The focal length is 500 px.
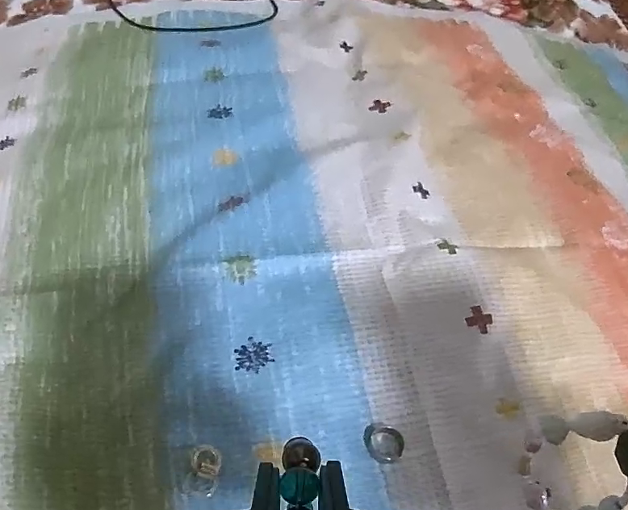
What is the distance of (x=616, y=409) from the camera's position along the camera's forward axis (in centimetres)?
28.3

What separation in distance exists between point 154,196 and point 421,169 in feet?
0.671

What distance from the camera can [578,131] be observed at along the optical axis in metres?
0.501

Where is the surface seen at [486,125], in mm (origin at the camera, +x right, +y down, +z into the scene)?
(167, -133, 459)

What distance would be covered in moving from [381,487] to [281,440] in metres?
0.058

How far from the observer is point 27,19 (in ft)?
1.673

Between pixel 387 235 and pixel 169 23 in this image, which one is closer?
pixel 387 235

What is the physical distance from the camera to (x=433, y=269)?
0.325 metres

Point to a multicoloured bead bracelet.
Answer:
(299, 489)

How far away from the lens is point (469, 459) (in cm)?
24.7

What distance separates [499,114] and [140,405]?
1.423ft

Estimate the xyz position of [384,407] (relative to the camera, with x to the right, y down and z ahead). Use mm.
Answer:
(40, 83, 262)

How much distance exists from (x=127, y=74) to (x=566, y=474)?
48.5 cm

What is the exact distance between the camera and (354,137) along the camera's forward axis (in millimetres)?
405

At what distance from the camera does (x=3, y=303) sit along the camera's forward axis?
26.9cm

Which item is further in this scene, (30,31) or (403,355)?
(30,31)

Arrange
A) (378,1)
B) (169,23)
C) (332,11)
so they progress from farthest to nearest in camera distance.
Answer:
(378,1)
(332,11)
(169,23)

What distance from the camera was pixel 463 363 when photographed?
0.933 feet

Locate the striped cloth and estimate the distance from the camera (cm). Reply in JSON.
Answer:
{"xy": [128, 231], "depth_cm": 31.9}

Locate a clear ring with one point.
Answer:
(384, 442)
